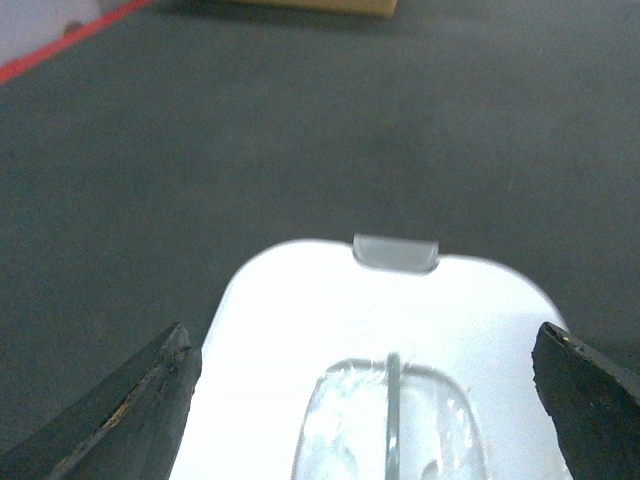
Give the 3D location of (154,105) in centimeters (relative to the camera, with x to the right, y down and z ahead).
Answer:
(-21.9, -18.2, 50.5)

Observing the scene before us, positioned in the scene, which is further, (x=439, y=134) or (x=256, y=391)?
(x=439, y=134)

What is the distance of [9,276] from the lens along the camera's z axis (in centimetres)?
30.3

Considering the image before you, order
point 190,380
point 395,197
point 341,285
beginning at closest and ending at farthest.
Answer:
point 190,380 → point 341,285 → point 395,197

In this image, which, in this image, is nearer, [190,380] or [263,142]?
[190,380]

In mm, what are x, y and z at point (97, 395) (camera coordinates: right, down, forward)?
(-42, 27, 73)

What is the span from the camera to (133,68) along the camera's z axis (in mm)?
583

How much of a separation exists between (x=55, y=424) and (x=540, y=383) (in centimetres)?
10.3

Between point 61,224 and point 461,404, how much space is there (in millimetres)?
345

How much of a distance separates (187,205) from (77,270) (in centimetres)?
10.4

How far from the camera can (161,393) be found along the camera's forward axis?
0.267ft

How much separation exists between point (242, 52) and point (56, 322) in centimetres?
51.3

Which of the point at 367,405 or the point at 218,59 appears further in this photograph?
the point at 218,59

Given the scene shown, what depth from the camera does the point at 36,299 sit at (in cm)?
28.9

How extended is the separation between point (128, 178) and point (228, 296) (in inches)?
8.87

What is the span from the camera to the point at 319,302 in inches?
9.47

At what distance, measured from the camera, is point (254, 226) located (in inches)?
13.78

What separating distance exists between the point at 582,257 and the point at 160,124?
45.8 centimetres

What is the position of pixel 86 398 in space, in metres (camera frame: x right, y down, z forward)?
(-0.044, 0.027, 0.073)

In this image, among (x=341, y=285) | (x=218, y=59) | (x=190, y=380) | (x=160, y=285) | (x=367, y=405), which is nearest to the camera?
(x=190, y=380)

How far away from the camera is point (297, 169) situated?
0.41 meters

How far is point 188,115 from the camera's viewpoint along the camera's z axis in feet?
1.60

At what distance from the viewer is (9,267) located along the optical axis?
1.014 feet
